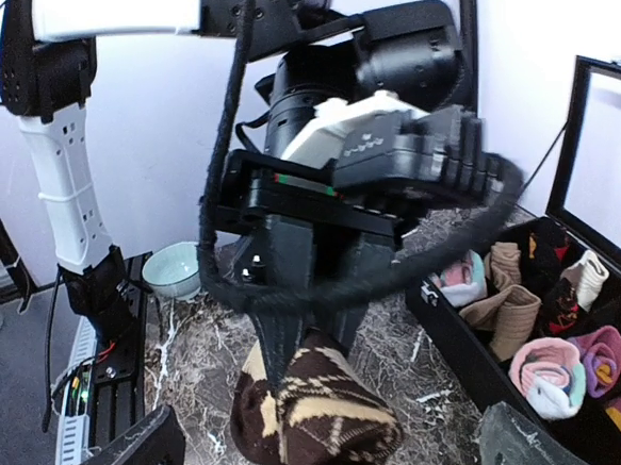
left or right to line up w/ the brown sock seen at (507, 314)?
Right
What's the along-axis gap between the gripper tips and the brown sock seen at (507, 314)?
220 millimetres
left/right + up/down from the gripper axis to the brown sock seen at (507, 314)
Right: 184 millimetres and down: 130 millimetres
